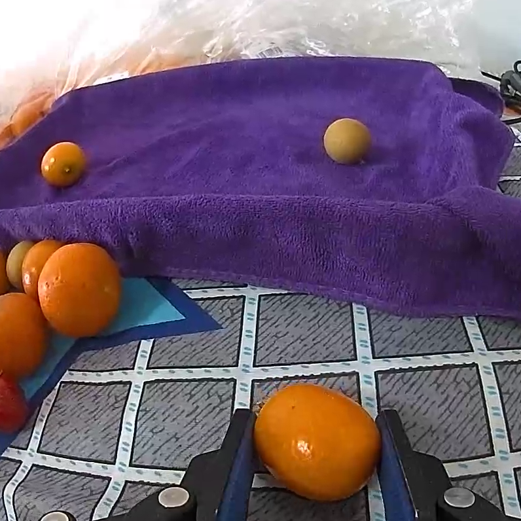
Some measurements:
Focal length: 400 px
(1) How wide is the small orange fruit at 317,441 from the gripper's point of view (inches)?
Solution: 1.4
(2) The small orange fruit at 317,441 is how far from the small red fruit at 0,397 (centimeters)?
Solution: 12.3
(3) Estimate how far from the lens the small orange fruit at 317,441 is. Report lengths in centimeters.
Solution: 10.1
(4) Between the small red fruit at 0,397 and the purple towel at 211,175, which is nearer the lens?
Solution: small red fruit
